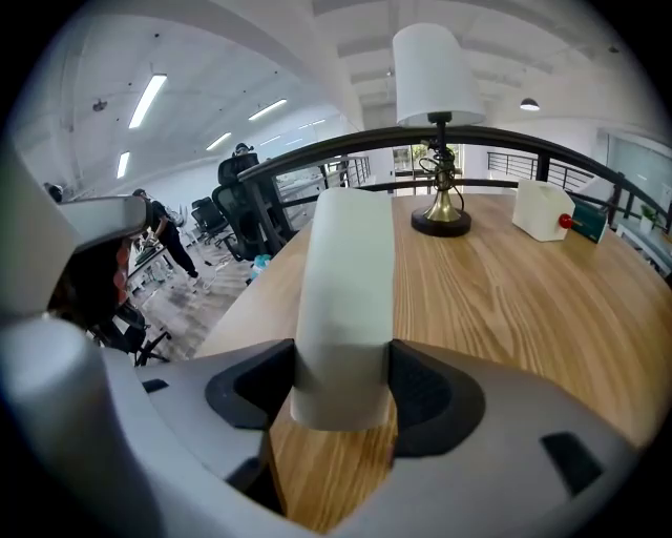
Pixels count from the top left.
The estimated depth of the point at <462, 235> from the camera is 26 cm.
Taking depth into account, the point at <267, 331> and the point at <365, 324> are 15 cm apart.
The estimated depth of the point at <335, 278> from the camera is 9 cm.
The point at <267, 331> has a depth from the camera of 18 cm.
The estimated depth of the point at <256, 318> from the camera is 20 cm.
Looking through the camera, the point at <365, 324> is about 9 cm away.
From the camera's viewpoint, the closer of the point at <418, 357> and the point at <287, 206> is the point at <418, 357>.
